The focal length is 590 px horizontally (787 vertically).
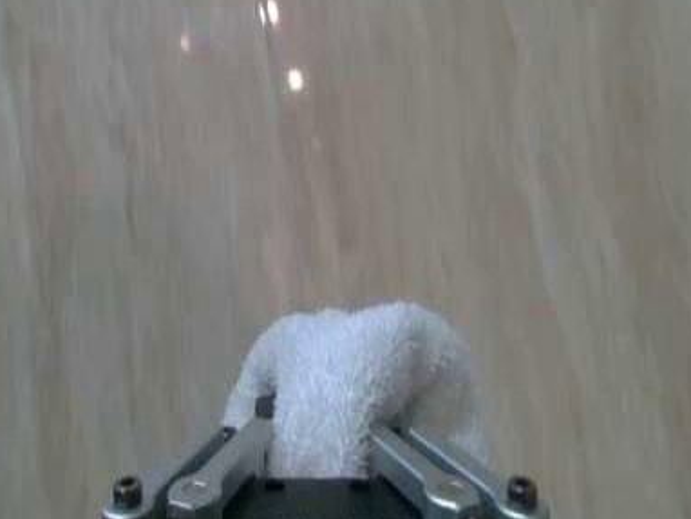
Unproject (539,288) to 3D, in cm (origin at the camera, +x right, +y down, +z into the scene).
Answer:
(9.8, 1.0, 31.6)

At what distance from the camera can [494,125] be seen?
31.9 cm

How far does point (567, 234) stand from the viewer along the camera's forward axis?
31.7 centimetres

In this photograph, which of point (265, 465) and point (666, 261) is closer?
point (265, 465)

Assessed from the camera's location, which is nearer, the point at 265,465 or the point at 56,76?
the point at 265,465

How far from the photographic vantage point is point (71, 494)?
31.2cm

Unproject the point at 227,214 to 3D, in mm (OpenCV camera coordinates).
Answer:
(-65, -19, 316)

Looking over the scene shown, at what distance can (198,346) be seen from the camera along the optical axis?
315mm

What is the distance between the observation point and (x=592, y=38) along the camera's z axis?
319mm

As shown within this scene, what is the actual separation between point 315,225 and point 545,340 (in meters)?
0.124

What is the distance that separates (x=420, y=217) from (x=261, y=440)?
163mm

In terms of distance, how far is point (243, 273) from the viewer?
0.316 metres

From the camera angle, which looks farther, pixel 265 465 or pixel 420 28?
pixel 420 28

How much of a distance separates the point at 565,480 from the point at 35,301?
288mm

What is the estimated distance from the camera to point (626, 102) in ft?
1.045

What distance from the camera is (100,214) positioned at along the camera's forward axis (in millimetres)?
316

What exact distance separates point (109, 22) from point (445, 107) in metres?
0.191

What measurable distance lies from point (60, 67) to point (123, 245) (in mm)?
87

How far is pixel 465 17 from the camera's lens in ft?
1.050

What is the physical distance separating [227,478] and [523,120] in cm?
22.7

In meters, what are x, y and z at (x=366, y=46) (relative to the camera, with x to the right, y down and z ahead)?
(0.011, -0.087, 0.320)
